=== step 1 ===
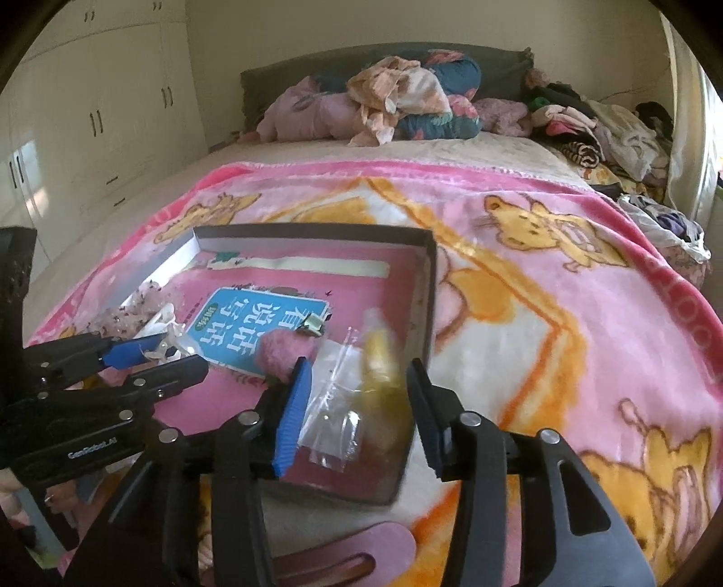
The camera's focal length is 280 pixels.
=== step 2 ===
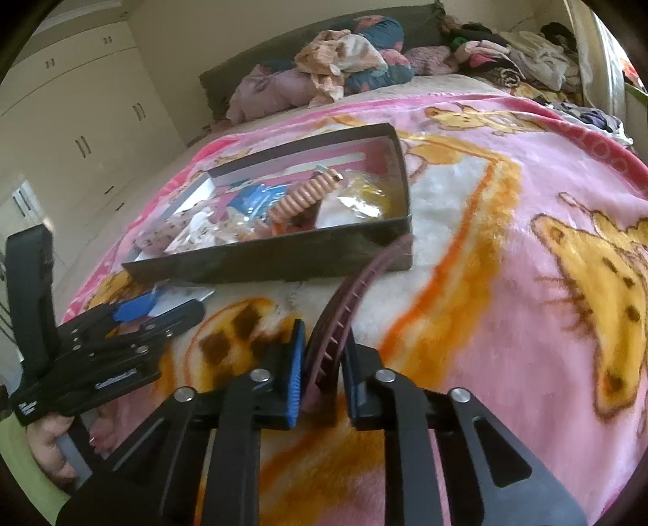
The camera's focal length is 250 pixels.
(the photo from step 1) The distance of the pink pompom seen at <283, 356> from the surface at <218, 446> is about 9.4 cm.
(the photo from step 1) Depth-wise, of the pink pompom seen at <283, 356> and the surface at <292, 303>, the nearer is the pink pompom seen at <283, 356>.
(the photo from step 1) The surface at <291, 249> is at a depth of 29.3 cm.
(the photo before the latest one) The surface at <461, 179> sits 46.1 cm from the camera.
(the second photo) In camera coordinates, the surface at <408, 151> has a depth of 27.5 cm.
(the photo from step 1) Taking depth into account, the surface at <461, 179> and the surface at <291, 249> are 35.6 cm apart.
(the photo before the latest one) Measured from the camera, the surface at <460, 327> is 19.8 cm away.
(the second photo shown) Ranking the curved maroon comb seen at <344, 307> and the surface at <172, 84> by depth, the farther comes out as the surface at <172, 84>.
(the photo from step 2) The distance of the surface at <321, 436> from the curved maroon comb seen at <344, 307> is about 6.4 cm.
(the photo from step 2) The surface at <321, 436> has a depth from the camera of 9.6 cm.
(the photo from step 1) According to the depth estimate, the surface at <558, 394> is 13.6 cm from the camera.
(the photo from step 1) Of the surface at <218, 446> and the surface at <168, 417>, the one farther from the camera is the surface at <168, 417>.
